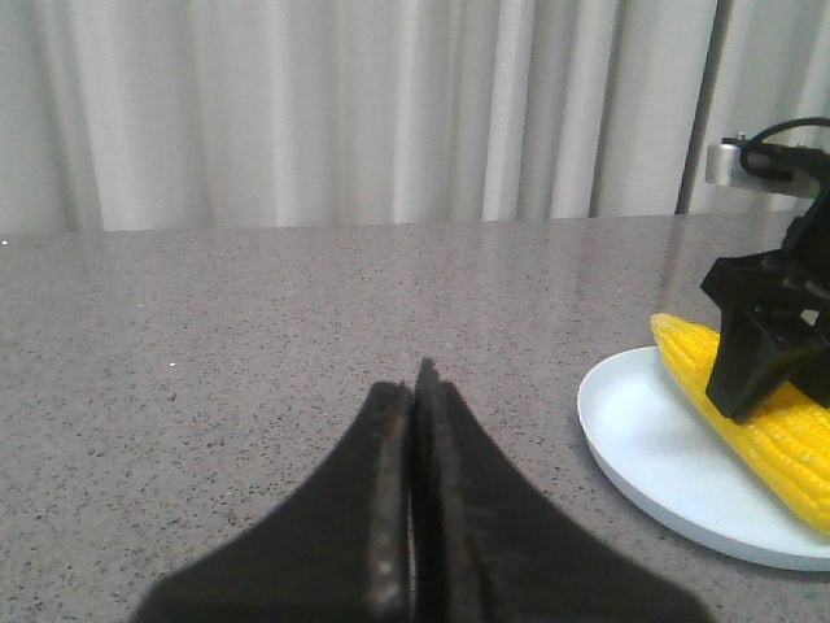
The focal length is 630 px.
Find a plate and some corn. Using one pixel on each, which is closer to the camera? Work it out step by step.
Plate: at (655, 448), depth ≈ 37.5 cm
Corn: at (782, 441), depth ≈ 32.6 cm
Comparison: 32.6 < 37.5
Answer: corn
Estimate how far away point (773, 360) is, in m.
0.309
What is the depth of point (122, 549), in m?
0.304
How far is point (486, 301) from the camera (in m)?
0.557
